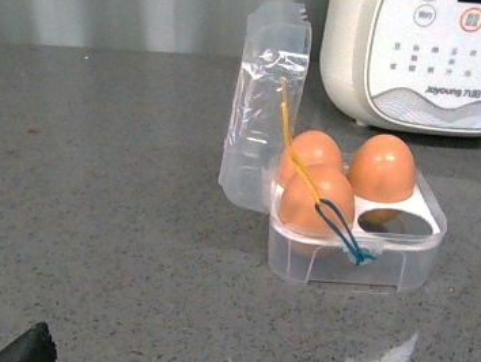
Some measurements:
Measure how far the white kitchen machine at column 458, row 18 sits above or below the gripper's centerline in the wrist view. -> Up by 0.1 centimetres
How far in front of the end effector tip, along its axis, is the white kitchen machine at column 458, row 18? -> Roughly 37.7 centimetres
Tell me the sideways distance I'd have to cover to line up with the white kitchen machine at column 458, row 18. -> Right by 17.6 centimetres
